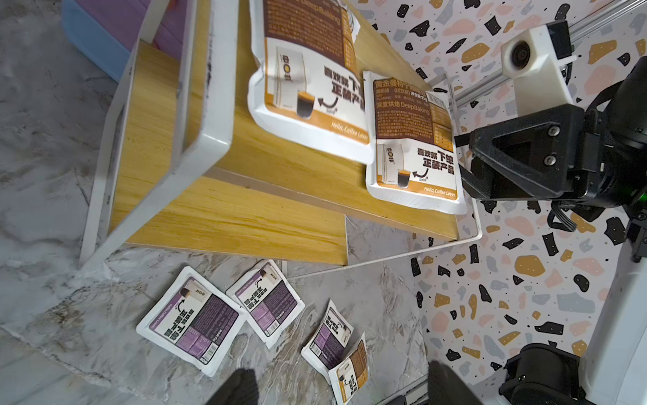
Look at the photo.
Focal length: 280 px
**Question:** distance from camera to the spot at x=382, y=110 (mm)? Leave out the unit.
**Answer:** 209

**Question:** What depth would a depth sensor at the camera report for the spot at x=333, y=95 (mm)? Leave out the unit.
**Answer:** 169

**Question:** Give the depth of the spot at x=39, y=374 relative to the camera. (in mm) Leave out the unit.
**Answer:** 305

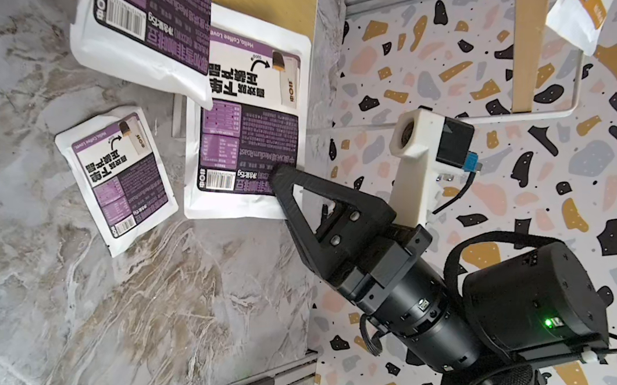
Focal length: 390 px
**Question:** distance from camera to the spot at x=116, y=15 (mm)? Leave out the unit.
**Answer:** 173

**Question:** What depth would a depth sensor at the camera report for the spot at x=526, y=211 (mm)? Leave out the unit.
**Answer:** 785

**Question:** Give the depth of the spot at x=341, y=267 relative to the camera. (in mm) Leave out the unit.
**Answer:** 279

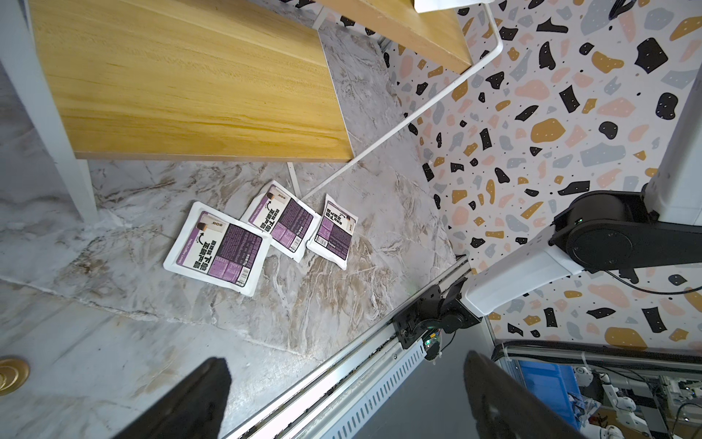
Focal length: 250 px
**Question:** distance from camera to the spot at x=559, y=66 (mm)? Leave out the unit.
**Answer:** 571

**Question:** What depth would a depth sensor at the camera report for the spot at x=130, y=203 (mm)? Leave out the unit.
**Answer:** 319

**Question:** Give the depth of the spot at x=61, y=78 relative to the camera. (in mm) Leave out the unit.
**Answer:** 182

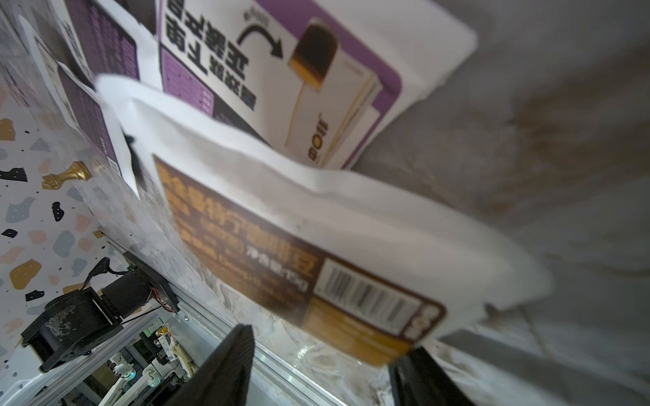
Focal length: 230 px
**Question:** distance from camera to the spot at x=313, y=361 (mm)? Leave out the unit.
**Answer:** 177

**Question:** What depth would a depth sensor at the camera report for the spot at x=50, y=63 (mm)? Leave out the unit.
**Answer:** 183

**Question:** Give the depth of the spot at x=400, y=168 relative to the camera. (in mm) Leave out the unit.
**Answer:** 69

